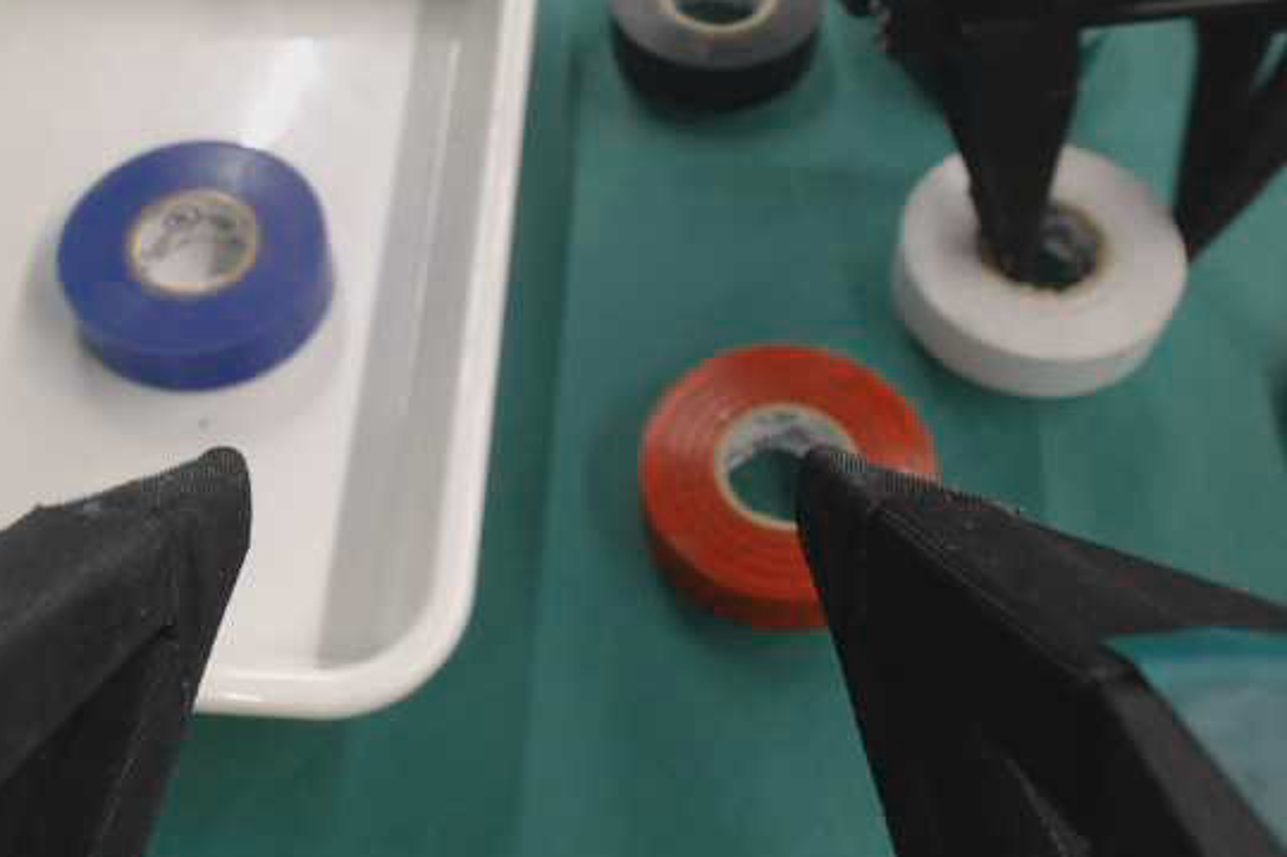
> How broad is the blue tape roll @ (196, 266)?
Approximately 7.1cm.
